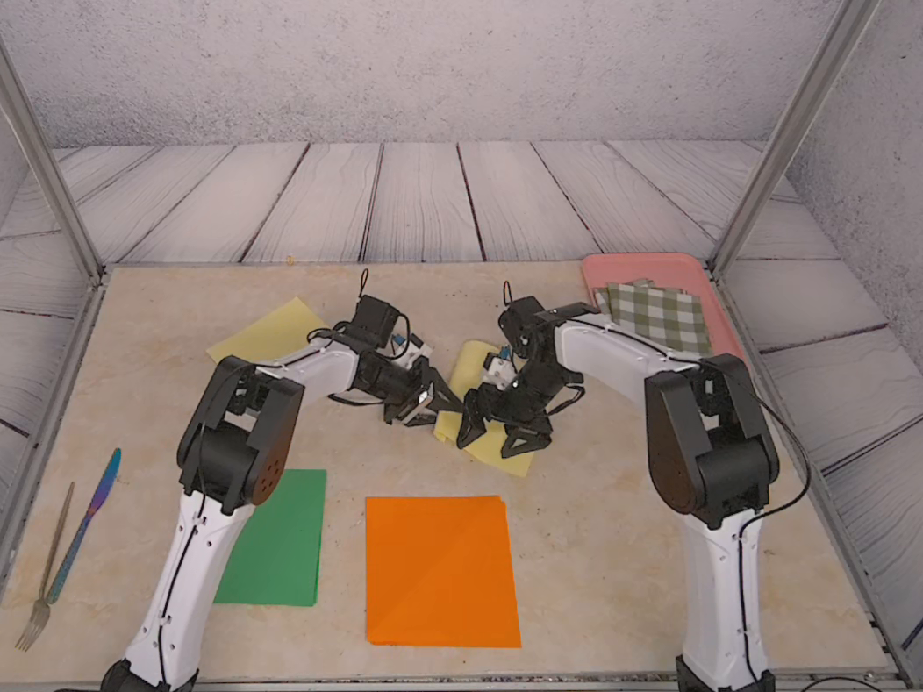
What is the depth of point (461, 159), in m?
1.10
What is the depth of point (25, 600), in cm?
84.8
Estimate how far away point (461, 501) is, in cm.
94.0
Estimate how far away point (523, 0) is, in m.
0.91
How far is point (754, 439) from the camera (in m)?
0.59
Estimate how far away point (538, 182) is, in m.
1.14
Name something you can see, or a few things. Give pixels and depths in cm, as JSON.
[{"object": "iridescent blue knife", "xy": [104, 488], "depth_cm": 95.1}]
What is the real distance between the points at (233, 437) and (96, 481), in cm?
42.0
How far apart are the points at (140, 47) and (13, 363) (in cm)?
50.9
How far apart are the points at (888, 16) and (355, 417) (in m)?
0.90
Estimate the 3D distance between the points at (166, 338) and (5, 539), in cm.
38.0
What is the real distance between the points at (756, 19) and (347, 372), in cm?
75.7
